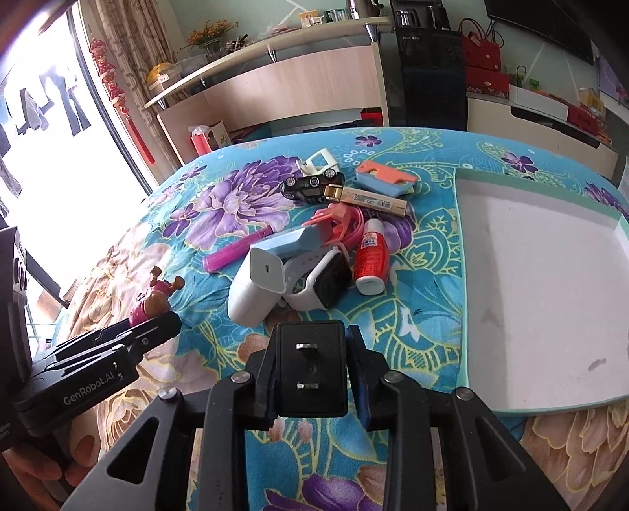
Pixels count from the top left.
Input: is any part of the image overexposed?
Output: Yes, the window area at the upper left is blown out to white.
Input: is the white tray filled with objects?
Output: No, it's empty.
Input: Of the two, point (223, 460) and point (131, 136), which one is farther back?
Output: point (131, 136)
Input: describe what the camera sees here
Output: A black gripper faces a table with a blue floral cloth, holding a pile of small items including a toy car, a smartwatch and a red bottle, next to an empty white tray with a green rim.
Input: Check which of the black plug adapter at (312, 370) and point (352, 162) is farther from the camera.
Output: point (352, 162)
